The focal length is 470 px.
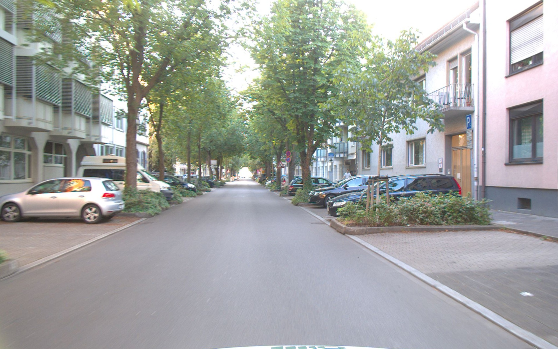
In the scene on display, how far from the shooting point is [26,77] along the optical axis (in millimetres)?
20299

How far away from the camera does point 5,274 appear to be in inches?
290

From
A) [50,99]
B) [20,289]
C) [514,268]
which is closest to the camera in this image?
[20,289]

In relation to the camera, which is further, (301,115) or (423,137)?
(423,137)

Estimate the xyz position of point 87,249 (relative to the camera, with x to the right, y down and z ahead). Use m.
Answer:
(-4.42, 1.68, 10.60)

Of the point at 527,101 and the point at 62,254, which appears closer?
the point at 62,254

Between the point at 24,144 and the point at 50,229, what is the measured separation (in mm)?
11200

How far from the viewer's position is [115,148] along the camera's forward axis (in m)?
38.0

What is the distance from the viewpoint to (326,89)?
2612 centimetres

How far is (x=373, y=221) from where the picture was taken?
13078 mm

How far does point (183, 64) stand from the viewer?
828 inches

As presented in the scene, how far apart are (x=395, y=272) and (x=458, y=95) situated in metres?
15.1

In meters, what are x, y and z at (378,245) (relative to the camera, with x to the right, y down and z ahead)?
(2.17, 1.61, 10.70)

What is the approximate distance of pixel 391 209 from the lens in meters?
13.2

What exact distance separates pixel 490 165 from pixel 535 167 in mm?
2840

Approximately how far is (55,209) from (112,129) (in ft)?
59.2

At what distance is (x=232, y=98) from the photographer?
34.0 metres

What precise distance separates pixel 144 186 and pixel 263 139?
94.8ft

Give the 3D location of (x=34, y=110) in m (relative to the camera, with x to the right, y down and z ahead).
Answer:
(-10.83, -2.56, 20.42)

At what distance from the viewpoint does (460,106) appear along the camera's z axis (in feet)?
64.0

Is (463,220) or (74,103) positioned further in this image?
(74,103)

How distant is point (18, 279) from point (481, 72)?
17.4 m

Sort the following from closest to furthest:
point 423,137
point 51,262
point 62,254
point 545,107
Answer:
point 51,262 → point 62,254 → point 545,107 → point 423,137
